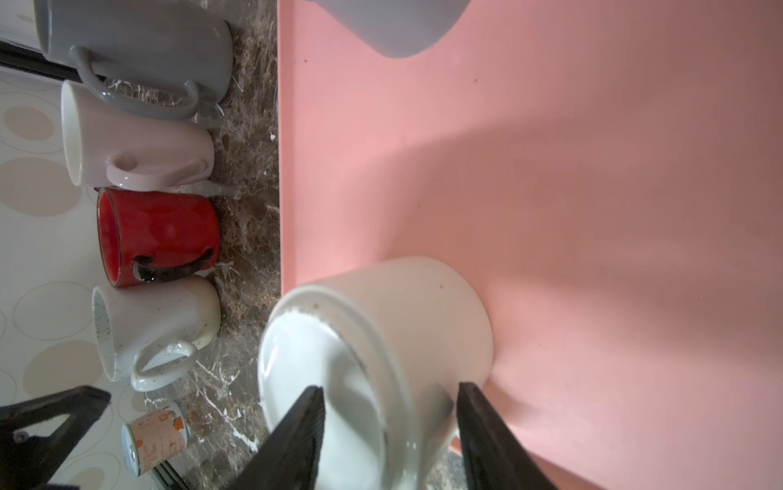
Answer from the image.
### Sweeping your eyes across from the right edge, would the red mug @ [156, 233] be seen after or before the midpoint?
after

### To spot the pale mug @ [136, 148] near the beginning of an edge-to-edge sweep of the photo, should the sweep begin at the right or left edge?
left

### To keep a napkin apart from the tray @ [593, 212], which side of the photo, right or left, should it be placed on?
left

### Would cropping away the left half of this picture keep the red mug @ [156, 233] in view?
no

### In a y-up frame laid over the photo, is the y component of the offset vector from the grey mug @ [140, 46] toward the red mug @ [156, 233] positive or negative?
negative

